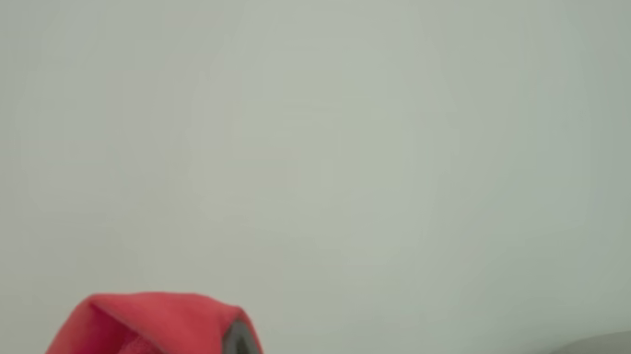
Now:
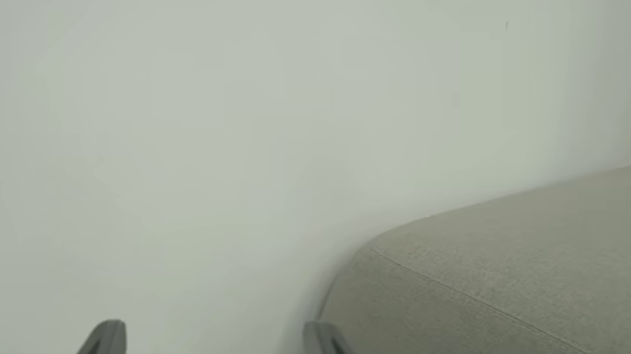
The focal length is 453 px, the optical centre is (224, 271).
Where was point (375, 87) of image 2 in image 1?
[586, 202]
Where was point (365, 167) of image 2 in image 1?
[566, 274]
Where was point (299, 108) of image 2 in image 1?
[509, 215]
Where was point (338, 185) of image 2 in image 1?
[536, 287]
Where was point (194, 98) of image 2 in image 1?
[418, 203]
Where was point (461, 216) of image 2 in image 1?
out of view
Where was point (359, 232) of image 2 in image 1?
[552, 334]
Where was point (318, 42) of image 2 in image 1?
[534, 162]
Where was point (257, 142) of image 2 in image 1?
[465, 241]
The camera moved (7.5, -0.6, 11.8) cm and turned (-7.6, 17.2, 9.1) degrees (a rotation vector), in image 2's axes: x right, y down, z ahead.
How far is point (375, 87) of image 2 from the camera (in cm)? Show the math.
Same point in image 1: (586, 202)
Lens distortion: too large to triangulate
Estimated depth ~ 57.3 cm
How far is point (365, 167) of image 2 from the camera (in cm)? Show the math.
Same point in image 1: (566, 274)
Lens distortion: too large to triangulate
Estimated depth ~ 62.9 cm
